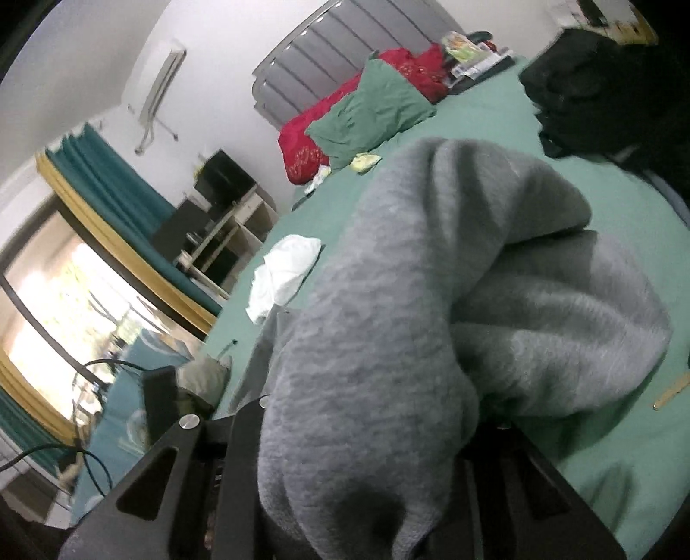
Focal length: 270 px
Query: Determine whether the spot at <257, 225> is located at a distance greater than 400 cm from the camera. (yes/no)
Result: No
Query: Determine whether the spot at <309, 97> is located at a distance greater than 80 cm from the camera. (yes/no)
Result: Yes
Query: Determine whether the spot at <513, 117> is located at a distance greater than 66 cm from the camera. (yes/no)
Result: No
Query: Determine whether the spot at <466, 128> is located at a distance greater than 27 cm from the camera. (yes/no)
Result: Yes
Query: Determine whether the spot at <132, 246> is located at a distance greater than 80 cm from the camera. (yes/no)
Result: Yes
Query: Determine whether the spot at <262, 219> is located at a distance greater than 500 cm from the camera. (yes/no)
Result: No
